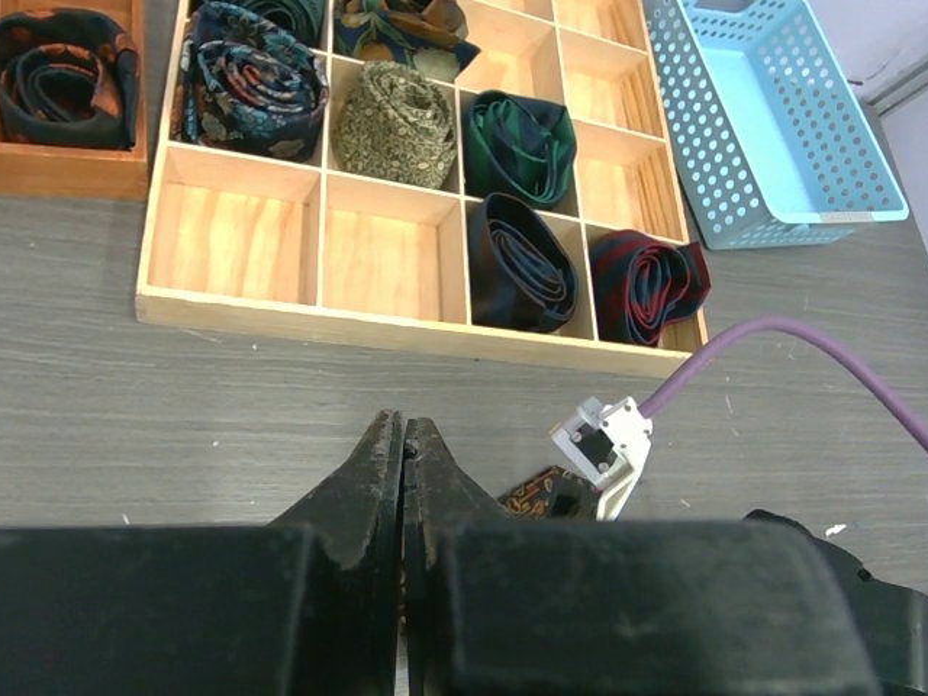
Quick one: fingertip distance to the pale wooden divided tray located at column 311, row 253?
327 mm

